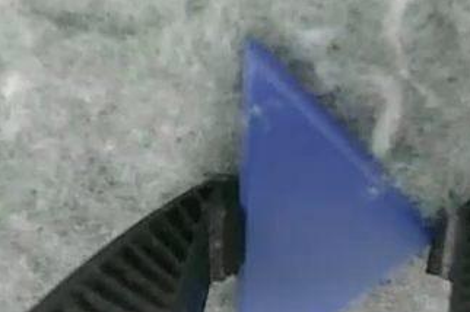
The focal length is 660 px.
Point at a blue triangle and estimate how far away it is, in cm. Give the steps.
Location: (329, 223)
Edges: (245, 210), (419, 215)
Size in the image = sqrt((419 - 245)^2 + (215 - 210)^2) = 174 px
True size ≈ 3.0 cm
Depth = focal length * true size / size in the image = 660 * 3.0 / 174 = 11.4 cm
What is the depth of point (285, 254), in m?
0.115
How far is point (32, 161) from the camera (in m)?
0.115
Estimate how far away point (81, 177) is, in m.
0.116
